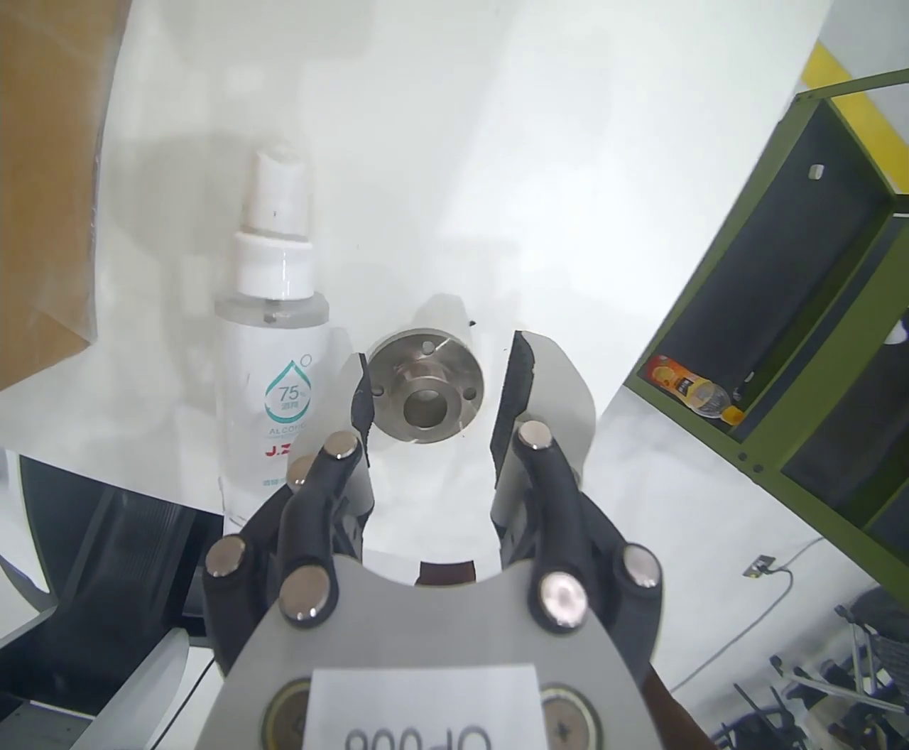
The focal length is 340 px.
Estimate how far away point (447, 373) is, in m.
0.148
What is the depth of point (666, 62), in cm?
11.9
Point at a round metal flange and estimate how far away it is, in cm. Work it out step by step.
Location: (426, 395)
Edge pixels: (420, 329), (433, 441)
Size in pixels = √((433 − 420)² + (441 − 329)²) = 113 px
True size ≈ 5.2 cm
Depth = focal length × true size / size in pixels = 340 × 5.2 / 113 = 15.6 cm
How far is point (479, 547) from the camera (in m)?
0.207
